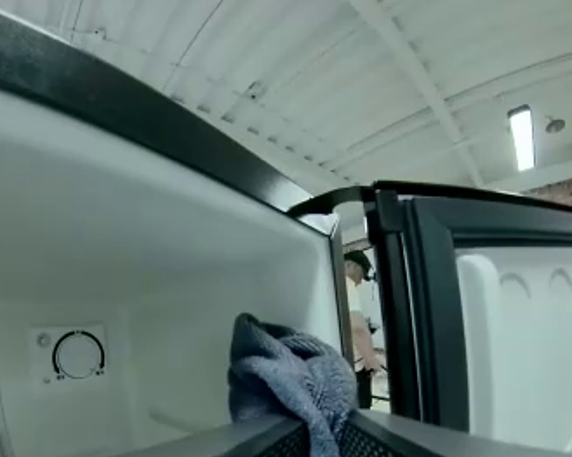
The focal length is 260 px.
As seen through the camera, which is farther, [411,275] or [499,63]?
[499,63]

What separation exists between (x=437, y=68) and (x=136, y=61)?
7.197ft

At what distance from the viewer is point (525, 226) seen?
12.6 centimetres

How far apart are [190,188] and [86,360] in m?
0.214

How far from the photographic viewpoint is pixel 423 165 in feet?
10.078

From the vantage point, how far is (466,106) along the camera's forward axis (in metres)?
2.057

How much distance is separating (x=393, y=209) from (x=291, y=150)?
2850mm

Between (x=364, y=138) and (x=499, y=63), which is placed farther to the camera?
(x=364, y=138)

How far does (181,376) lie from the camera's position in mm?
174

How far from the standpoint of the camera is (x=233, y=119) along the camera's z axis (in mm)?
2361

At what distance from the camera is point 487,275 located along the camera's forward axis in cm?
10.7

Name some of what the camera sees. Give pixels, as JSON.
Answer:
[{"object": "dial", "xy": [75, 355]}]

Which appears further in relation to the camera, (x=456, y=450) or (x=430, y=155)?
(x=430, y=155)

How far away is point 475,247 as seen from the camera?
124mm

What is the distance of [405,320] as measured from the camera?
10.7cm

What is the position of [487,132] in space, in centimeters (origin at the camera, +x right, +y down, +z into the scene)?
(204.4, -109.3, 226.7)

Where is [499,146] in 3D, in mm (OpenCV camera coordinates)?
(2362, -1037, 2420)

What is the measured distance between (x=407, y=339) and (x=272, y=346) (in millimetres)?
62
